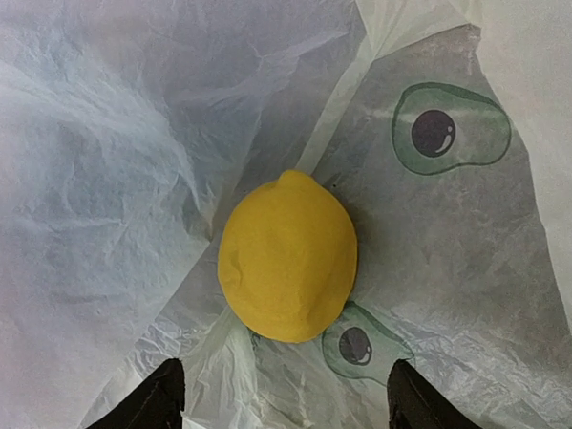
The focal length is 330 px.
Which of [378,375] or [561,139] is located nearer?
[561,139]

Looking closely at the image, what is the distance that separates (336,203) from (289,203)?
23 millimetres

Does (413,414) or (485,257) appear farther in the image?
(485,257)

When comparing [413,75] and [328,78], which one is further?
[328,78]

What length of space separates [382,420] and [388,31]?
0.21 metres

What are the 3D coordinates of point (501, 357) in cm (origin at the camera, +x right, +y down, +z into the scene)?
(9.5, 6.3, 11.3)

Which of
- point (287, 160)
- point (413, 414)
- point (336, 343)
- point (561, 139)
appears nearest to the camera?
point (413, 414)

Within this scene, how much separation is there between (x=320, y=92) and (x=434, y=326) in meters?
0.14

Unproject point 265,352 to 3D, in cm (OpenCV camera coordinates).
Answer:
(-1.4, 9.5, 21.4)

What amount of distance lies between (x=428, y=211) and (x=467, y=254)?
27 millimetres

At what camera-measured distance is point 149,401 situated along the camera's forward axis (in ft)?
0.22

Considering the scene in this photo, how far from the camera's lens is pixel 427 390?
0.07 m

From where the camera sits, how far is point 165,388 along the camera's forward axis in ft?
0.26

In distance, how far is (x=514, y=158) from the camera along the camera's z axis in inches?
4.48

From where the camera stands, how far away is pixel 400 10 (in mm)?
147

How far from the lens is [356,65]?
0.17m

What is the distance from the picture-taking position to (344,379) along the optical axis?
0.556ft

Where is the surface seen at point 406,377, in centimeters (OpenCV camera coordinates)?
(3.4, 4.6, 8.0)

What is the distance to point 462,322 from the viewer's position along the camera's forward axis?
127mm

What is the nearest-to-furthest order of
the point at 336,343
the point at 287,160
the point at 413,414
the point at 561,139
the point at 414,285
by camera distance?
1. the point at 413,414
2. the point at 561,139
3. the point at 414,285
4. the point at 336,343
5. the point at 287,160

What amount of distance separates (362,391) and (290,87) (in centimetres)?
18.9

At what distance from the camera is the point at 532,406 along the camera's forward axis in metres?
0.10

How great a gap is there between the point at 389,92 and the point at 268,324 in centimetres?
12.9
